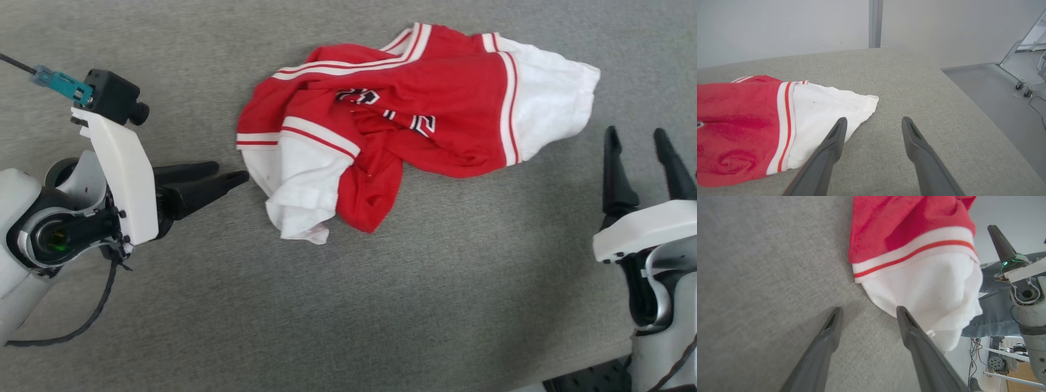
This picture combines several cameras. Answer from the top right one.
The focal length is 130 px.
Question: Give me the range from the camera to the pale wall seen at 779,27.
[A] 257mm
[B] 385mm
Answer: B

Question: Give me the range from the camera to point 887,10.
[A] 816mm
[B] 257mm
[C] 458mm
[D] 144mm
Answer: C

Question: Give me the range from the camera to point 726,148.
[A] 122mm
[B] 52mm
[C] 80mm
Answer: A

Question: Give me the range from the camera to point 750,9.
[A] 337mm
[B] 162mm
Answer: A

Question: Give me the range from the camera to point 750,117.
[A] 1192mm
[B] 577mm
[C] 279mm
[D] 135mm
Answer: D

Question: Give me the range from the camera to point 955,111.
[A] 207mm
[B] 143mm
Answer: A

